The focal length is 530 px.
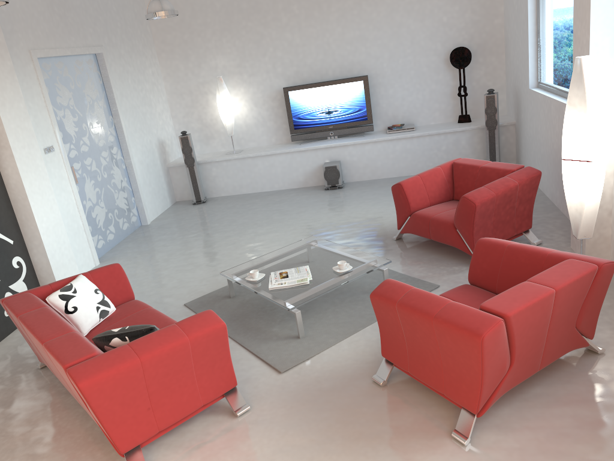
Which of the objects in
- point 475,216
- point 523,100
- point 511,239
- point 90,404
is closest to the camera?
point 90,404

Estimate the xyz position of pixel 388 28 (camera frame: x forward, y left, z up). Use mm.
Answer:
(8193, -1252, 3109)

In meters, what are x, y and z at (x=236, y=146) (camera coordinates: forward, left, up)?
(9.20, 1.22, 1.46)

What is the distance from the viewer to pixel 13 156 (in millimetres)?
5083

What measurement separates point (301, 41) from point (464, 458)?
23.3ft

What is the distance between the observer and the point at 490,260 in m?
3.66

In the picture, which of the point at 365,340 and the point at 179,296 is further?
the point at 179,296

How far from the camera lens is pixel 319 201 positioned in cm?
774

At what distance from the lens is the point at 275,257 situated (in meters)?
5.10

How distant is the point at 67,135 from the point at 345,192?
12.6 ft

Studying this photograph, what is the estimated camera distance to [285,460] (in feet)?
9.78

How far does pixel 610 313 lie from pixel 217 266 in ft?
12.5

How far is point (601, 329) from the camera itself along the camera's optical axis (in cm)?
369

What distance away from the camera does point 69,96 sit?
6.52 m

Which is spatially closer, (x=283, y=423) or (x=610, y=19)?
(x=283, y=423)

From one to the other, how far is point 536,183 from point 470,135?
10.2ft

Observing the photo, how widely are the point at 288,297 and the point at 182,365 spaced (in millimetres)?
1262

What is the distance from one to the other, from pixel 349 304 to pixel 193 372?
173 centimetres

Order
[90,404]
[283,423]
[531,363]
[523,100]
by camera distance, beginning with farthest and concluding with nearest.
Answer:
1. [523,100]
2. [283,423]
3. [531,363]
4. [90,404]

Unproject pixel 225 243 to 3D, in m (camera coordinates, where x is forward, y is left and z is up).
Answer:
(6.62, 1.02, -0.16)

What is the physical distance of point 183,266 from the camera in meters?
6.08

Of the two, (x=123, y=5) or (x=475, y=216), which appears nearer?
(x=475, y=216)

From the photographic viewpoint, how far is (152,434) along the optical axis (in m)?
3.12
